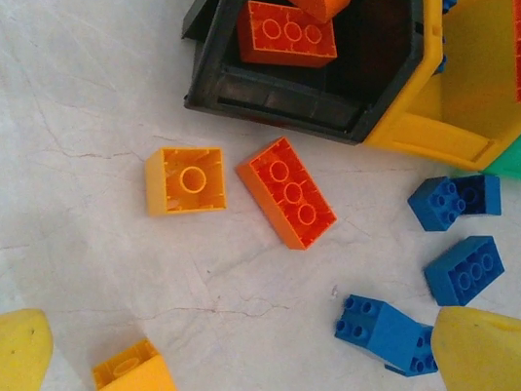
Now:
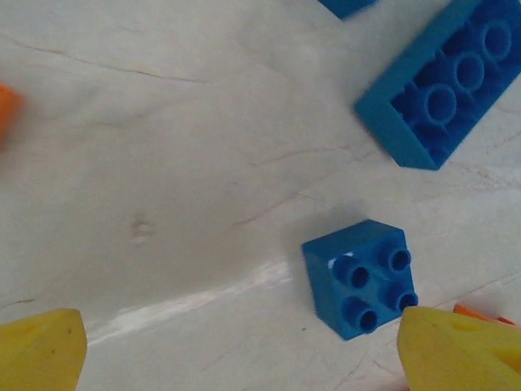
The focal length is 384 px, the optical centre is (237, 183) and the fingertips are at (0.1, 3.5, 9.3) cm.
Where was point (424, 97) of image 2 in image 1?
[458, 275]
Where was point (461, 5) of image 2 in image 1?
[473, 242]
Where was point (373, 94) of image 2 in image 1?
[436, 266]
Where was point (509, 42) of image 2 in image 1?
[492, 265]
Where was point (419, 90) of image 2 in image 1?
[456, 272]
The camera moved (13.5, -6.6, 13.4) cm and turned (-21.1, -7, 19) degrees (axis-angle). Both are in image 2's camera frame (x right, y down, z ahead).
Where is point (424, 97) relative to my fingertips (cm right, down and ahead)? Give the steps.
In image 1: (458, 275)
Lens distortion: small
With the camera's turn undone = (458, 275) rotated by (21.1, 7, -19) degrees = (525, 42)
Shift in x = 525 - 424 = 101 px
Pixels from centre = 525 - 237 = 288 px
Depth = (focal length * move right - pixels from centre * move ahead) / shift = (384 * 13.5 - 288 * 13.4) / 101 = (5184 - 3859.2) / 101 = 1324.8 / 101 = 13.1 cm
Right of the camera = (x - centre x) * depth / focal length = (424 - 237) * 13.1 / 384 = 6.4 cm
Down from the camera = (y - centre y) * depth / focal length = (97 - 183) * 13.1 / 384 = -2.9 cm
From the fingertips = (right, down, depth) - fingertips = (6.4, -2.9, 13.1) - (0.1, 3.5, 9.3) = (6.3, -6.4, 3.8) cm
If I closed now, would that point be between the fingertips? no
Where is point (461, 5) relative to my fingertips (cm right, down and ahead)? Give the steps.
In image 1: (473, 242)
Lens distortion: small
With the camera's turn undone = (473, 242) rotated by (21.1, 7, -19) degrees = (540, -2)
Shift in x = 540 - 461 = 79 px
Pixels from centre = 540 - 237 = 303 px
Depth = (focal length * move right - pixels from centre * move ahead) / shift = (384 * 13.5 - 303 * 13.4) / 79 = (5184 - 4060.2) / 79 = 1123.8 / 79 = 14.2 cm
Right of the camera ~ 8.4 cm
Down from the camera ~ -6.7 cm
From the fingertips = (right, down, depth) - fingertips = (8.4, -6.7, 14.2) - (0.1, 3.5, 9.3) = (8.3, -10.2, 4.9) cm
If I closed now, would that point be between the fingertips? no
